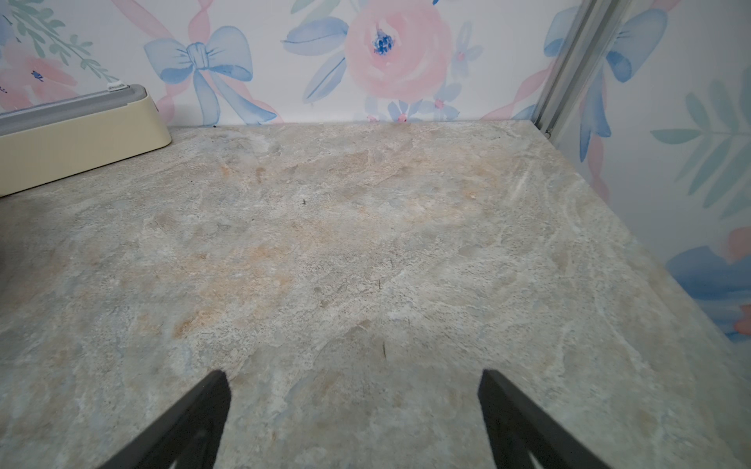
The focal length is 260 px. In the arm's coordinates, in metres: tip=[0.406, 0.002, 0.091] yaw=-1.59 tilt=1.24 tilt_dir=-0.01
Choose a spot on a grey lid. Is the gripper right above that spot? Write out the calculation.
Grey lid: pixel (71, 108)
Where the gripper would land: (362, 433)
Gap right in the picture ≈ -0.336 m
Gap up in the picture ≈ 0.276 m
Picture right, in the arm's axes = (cos(yaw), sin(yaw)) = (cos(-1.59), sin(-1.59)) = (-0.019, -1.000)
Picture up, in the arm's axes = (-sin(yaw), cos(yaw)) = (1.000, -0.019)
Move = gap right × picture right + gap up × picture up = -0.336 × (-0.019, -1.000) + 0.276 × (1.000, -0.019) = (0.282, 0.331) m
Target = tip + move = (0.406, 0.002) + (0.282, 0.331) = (0.688, 0.333) m
Distance to move = √(0.282² + 0.331²) = 0.435 m
Lined up (within 0.02 m)? 0.435 ≥ 0.02, so no
